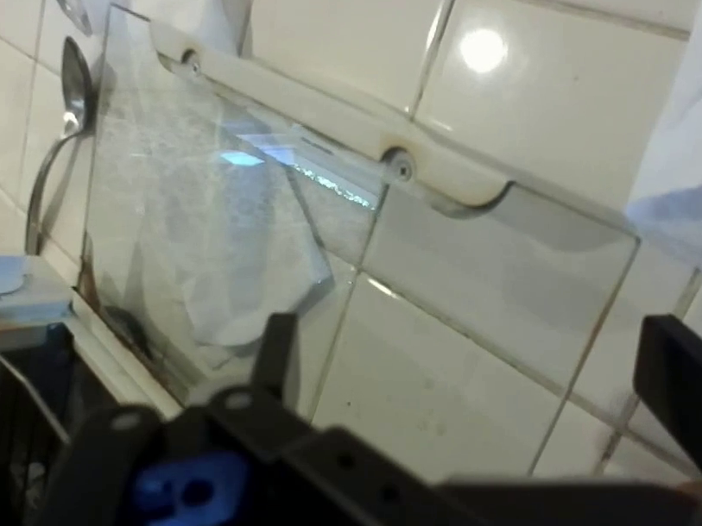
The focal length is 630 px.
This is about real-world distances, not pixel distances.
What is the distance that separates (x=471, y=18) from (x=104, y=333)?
255 millimetres

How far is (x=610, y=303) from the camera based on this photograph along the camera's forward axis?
19.7 cm

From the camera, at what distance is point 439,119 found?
0.769 feet

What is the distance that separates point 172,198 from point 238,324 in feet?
0.230

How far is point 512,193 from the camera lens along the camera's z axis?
217 mm

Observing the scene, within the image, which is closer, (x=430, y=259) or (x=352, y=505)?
(x=352, y=505)

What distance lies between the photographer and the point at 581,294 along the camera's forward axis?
0.667 ft

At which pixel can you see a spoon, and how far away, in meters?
(72,92), 0.397 meters

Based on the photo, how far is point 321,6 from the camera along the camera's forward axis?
0.270m

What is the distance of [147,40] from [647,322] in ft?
0.854

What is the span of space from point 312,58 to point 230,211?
7.8cm

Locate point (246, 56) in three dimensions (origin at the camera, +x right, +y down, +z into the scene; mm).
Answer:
(-50, -99, 305)

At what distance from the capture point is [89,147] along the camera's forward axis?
1.338 feet

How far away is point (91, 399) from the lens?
0.372m

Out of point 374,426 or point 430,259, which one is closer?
point 430,259

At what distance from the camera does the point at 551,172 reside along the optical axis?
0.207 metres

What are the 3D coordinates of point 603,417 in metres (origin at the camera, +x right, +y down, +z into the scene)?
(0.080, 0.049, 0.202)

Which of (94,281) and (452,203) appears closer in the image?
(452,203)
